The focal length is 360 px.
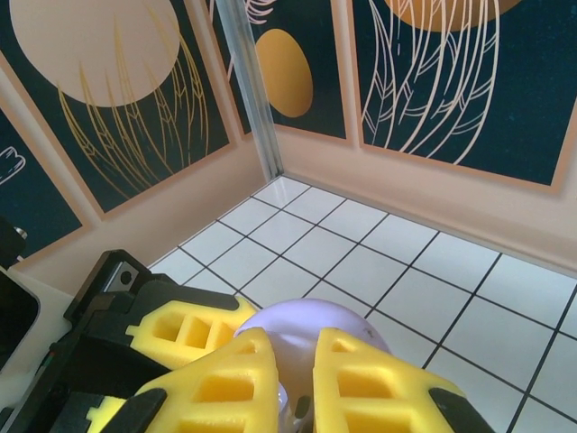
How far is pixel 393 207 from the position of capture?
2.251 ft

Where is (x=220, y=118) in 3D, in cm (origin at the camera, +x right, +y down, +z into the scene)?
(-14.9, -22.4, 78.4)

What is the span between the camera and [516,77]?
1.435ft

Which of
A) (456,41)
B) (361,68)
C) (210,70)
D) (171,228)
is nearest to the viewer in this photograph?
(456,41)

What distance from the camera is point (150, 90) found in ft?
2.175

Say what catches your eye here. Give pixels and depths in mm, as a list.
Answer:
- case lid [311, 327]: 97 mm

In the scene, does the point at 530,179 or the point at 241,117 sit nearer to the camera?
the point at 530,179

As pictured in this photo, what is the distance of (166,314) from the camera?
0.416 ft

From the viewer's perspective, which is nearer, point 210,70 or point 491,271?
point 491,271

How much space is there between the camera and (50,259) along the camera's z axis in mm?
631

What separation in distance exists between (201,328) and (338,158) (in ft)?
2.173

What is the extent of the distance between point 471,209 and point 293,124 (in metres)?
0.410

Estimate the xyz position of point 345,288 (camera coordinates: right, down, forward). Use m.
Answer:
(0.090, 0.106, 0.557)

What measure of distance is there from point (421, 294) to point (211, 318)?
0.458 m

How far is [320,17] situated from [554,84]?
36.1 centimetres

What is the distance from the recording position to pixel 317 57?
2.106 ft

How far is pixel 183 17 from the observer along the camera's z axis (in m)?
0.660

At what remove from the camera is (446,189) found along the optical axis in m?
0.601
